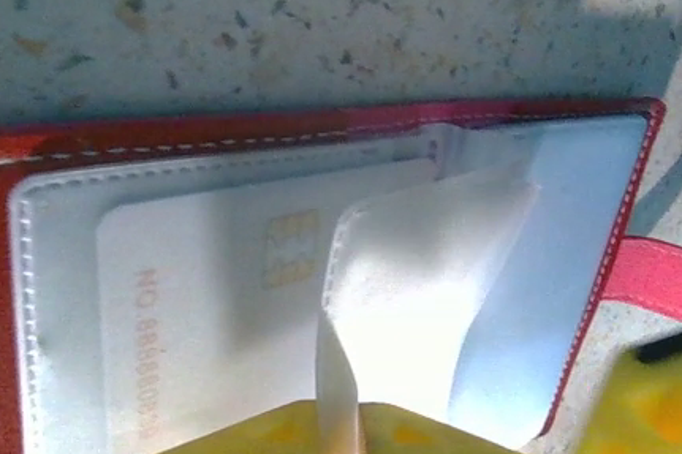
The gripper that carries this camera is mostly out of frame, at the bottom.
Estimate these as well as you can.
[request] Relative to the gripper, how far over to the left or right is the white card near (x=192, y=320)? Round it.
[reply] Left by 0.02 m.
